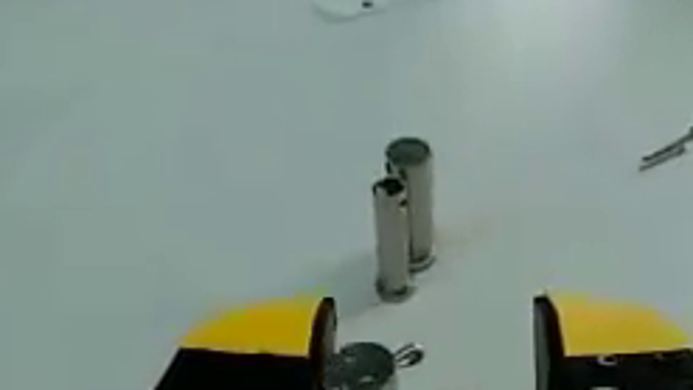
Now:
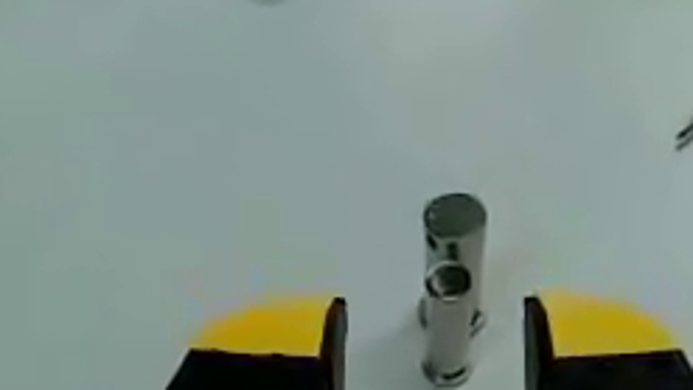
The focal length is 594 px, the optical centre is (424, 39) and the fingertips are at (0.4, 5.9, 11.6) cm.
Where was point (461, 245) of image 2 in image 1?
[408, 174]
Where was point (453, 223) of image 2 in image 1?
[405, 157]
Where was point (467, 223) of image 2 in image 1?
[414, 158]
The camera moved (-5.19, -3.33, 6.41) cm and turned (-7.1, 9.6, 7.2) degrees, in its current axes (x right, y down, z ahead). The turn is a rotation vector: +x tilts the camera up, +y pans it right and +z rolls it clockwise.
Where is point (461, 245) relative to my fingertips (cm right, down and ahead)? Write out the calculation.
Match in image 1: (408, 174)
Lens distortion: small
Corrected for the turn = (408, 174) rotated by (7.1, -9.6, -7.2) degrees = (321, 107)
Shift in x = 321 - 461 = -140 px
Pixels from centre = 321 - 424 = -103 px
Depth = (focal length * move right - pixels from centre * move ahead) / shift = (594 * (-5.19) - (-103) * 6.41) / (-140) = (-3082.86 - (-660.23)) / (-140) = -2422.63 / (-140) = 17.3 cm
Right of the camera ~ 1.1 cm
Down from the camera ~ 6.3 cm
Offset = (right, down, depth) - fingertips = (1.1, 6.3, 17.3) - (0.4, 5.9, 11.6) = (0.7, 0.4, 5.7) cm
If I closed now, would that point be between the fingertips? no
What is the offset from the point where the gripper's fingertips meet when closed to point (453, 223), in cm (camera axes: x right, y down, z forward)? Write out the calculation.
Match in image 1: (405, 157)
Lens distortion: small
Corrected for the turn = (405, 157) rotated by (7.1, -9.6, -7.2) degrees = (316, 91)
Shift in x = 316 - 453 = -137 px
Pixels from centre = 316 - 424 = -108 px
Depth = (focal length * move right - pixels from centre * move ahead) / shift = (594 * (-5.19) - (-108) * 6.41) / (-137) = (-3082.86 - (-692.28)) / (-137) = -2390.58 / (-137) = 17.4 cm
Right of the camera ~ 0.9 cm
Down from the camera ~ 5.6 cm
Offset = (right, down, depth) - fingertips = (0.9, 5.6, 17.4) - (0.4, 5.9, 11.6) = (0.5, -0.3, 5.8) cm
If I closed now, would that point be between the fingertips? no
